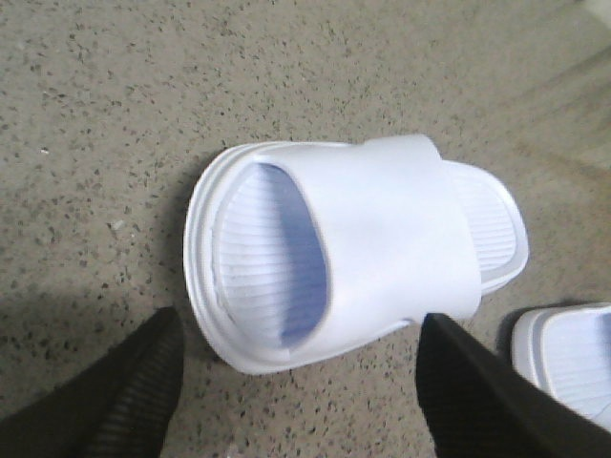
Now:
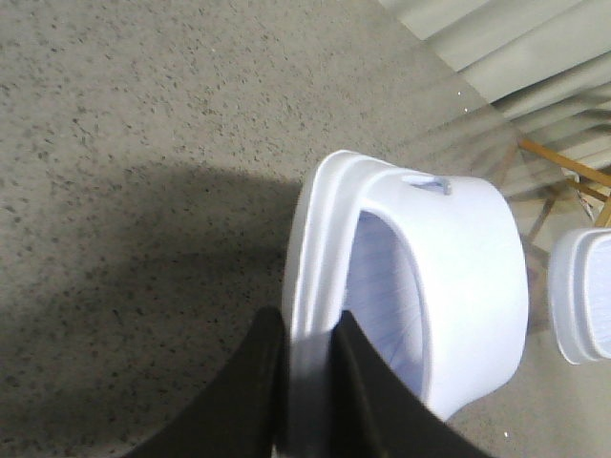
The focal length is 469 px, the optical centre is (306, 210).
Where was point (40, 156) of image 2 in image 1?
[32, 68]
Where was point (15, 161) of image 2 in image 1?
[5, 72]
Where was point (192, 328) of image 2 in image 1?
hidden
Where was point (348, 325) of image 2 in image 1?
on the gripper
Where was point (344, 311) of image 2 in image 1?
moved
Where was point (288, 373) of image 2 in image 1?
moved
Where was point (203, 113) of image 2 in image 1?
[224, 36]
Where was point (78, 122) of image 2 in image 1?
[77, 38]
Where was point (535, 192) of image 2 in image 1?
out of view
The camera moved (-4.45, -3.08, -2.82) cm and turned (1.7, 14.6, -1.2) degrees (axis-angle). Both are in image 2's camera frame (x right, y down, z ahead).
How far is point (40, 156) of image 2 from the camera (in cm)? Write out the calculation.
Match in image 1: (32, 68)
Lens distortion: small
Without the rotation = (32, 68) rotated by (-1.7, -14.6, 1.2) degrees = (-153, 46)
Disparity in x = -153 - 40 = -193 px
Pixels from centre = -153 - 306 = -459 px
Depth = (focal length * move right - pixels from centre * move ahead) / disparity = (469 * (-4.45) - (-459) * (-2.82)) / (-193) = (-2087.05 - 1294.38) / (-193) = -3381.43 / (-193) = 17.5 cm
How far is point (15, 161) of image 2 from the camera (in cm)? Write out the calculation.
Match in image 1: (5, 72)
Lens distortion: small
Without the rotation = (5, 72) rotated by (-1.7, -14.6, 1.2) degrees = (-194, 47)
Disparity in x = -194 - 15 = -209 px
Pixels from centre = -194 - 306 = -500 px
Depth = (focal length * move right - pixels from centre * move ahead) / disparity = (469 * (-4.45) - (-500) * (-2.82)) / (-209) = (-2087.05 - 1410) / (-209) = -3497.05 / (-209) = 16.7 cm
